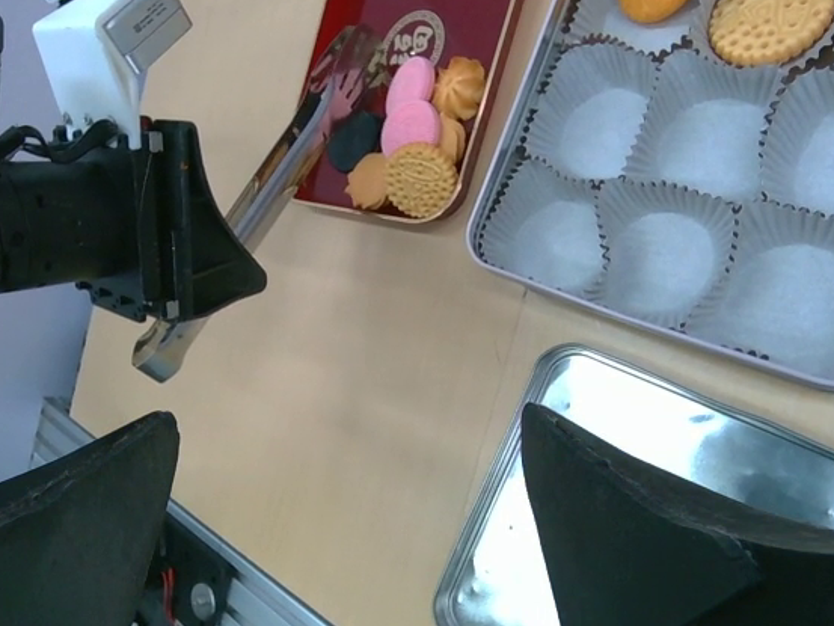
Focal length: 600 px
Q1. In the camera image, which way does the gripper travel when it goes straight from the orange cookie at (x=460, y=86) over to the white fluted paper cup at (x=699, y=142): right or left?
A1. Right

Q2. If a detector's box slid from the orange cookie at (x=460, y=86) onto the white fluted paper cup by mistake, did it slide left or right?
A2. Right

